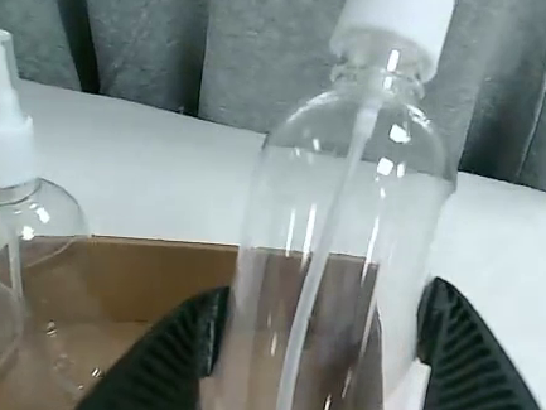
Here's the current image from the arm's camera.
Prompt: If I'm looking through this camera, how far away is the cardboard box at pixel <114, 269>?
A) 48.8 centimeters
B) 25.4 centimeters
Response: B) 25.4 centimeters

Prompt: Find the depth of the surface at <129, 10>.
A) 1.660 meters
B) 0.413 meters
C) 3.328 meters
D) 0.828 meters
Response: B) 0.413 meters

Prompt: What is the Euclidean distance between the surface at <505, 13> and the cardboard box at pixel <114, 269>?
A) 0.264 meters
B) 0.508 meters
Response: A) 0.264 meters

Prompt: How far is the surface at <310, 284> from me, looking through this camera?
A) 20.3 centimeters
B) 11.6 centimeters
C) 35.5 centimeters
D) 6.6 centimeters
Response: B) 11.6 centimeters

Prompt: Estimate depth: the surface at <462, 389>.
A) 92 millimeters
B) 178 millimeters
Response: A) 92 millimeters

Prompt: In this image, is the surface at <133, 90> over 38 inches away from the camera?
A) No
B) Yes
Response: A) No

